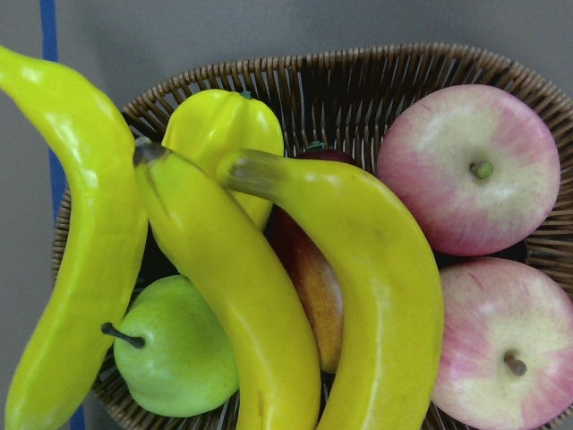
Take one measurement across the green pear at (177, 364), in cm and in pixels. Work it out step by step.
Physical size ≈ 7.0 cm
Edge pixels: (141, 293), (202, 412)
Apparent size = √((202 − 141)² + (412 − 293)²) = 134 px
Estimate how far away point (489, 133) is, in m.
0.180
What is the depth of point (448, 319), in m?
0.187
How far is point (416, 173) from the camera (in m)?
0.186
